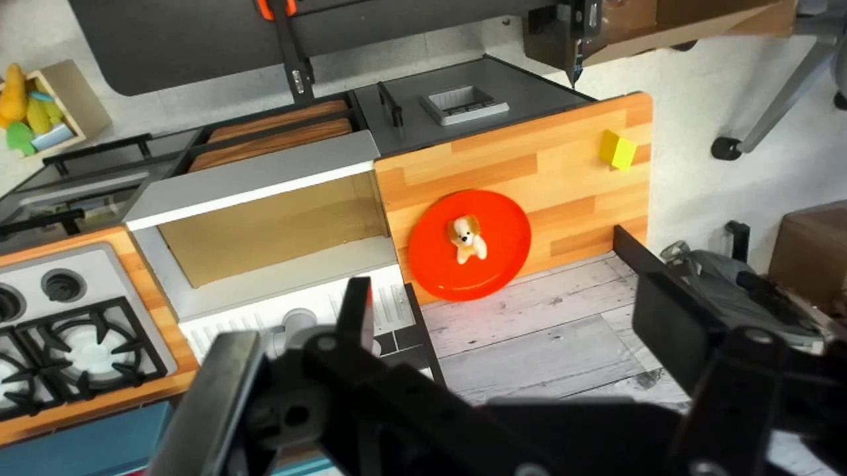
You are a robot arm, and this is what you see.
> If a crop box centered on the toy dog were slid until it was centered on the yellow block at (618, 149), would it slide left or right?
right
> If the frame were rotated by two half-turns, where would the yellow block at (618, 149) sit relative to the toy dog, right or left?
right
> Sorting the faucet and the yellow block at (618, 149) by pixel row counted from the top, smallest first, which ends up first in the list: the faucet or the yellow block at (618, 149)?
the yellow block
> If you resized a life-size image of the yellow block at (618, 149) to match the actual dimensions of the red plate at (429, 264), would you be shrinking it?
no
